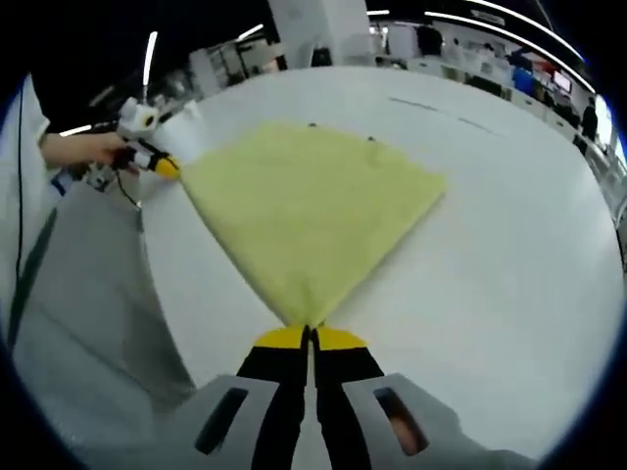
Please tell me the depth of the spot at x=226, y=129 as seen from the camera.
Answer:
approximately 44.9 cm
What is the distance between the camera and the garment at x=313, y=211?
Answer:
approximately 18.8 cm
Tell me how far into the scene the spot at x=265, y=301 sits, measured from the camera.
Answer:
approximately 15.0 cm
How big is the depth gap between the spot at x=400, y=102 and the spot at x=231, y=193?
Answer:
approximately 13.5 cm
What distance separates the garment at x=313, y=211 from the spot at x=291, y=117?
Answer:
approximately 31.4 cm
In this picture, how far from the camera is the spot at x=291, y=117?
Answer:
approximately 39.4 cm
Report the point-to-point distance between the spot at x=265, y=301 and the spot at x=231, y=193.
Answer:
approximately 14.8 cm
